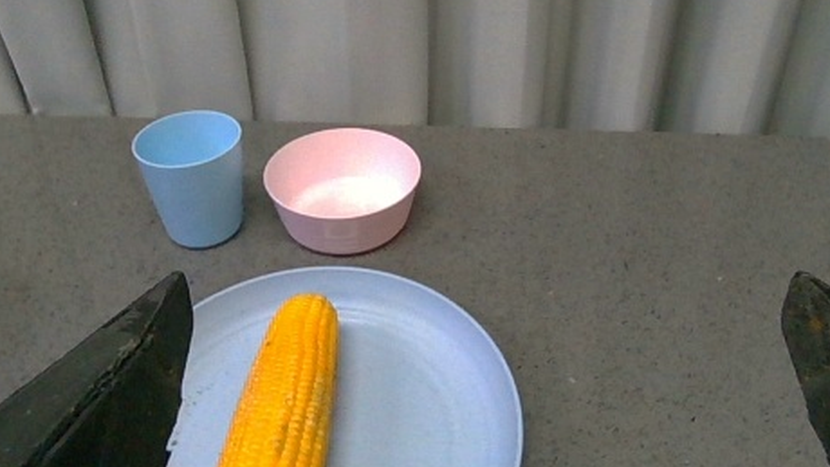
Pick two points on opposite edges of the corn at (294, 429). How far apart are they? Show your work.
True size ≈ 4.9 cm
Opposite edges: (233, 419), (329, 435)
Size in the image = sqrt((329 - 233)^2 + (435 - 419)^2) = 97 px
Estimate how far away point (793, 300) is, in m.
0.098
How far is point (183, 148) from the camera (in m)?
0.555
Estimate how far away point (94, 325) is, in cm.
47.7
